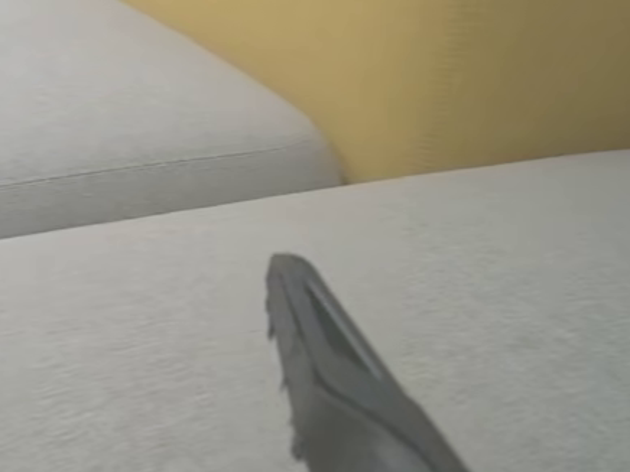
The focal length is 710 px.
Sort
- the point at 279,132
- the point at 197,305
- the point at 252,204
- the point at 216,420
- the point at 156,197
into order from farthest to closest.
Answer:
the point at 279,132
the point at 156,197
the point at 252,204
the point at 197,305
the point at 216,420

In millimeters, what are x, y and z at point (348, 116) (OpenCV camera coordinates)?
(32, -121, 738)

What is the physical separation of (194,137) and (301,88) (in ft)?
0.678

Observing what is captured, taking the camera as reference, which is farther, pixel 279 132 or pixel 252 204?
pixel 279 132

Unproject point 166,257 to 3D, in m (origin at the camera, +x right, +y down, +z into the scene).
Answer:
(-0.078, 0.012, 0.373)

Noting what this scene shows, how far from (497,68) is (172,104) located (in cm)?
28.4

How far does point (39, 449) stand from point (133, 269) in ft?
0.443

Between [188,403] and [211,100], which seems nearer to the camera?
[188,403]

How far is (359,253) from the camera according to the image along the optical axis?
0.396 meters

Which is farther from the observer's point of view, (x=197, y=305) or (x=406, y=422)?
(x=197, y=305)

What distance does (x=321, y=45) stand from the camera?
2.477 ft

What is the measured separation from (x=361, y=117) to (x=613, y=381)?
1.455ft

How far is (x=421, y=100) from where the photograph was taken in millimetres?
678

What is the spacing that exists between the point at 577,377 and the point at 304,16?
545mm

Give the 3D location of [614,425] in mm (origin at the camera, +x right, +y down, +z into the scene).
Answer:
(109, 71, 301)

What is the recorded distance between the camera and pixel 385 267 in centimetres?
38.3

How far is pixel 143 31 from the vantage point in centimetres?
88.9

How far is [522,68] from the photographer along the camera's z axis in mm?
672

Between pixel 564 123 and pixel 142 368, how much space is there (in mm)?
560

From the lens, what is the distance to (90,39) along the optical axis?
782 millimetres

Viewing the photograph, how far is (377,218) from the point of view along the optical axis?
1.462 ft

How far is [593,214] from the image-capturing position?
1.594ft

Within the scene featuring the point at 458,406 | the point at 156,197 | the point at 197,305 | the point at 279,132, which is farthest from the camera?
the point at 279,132
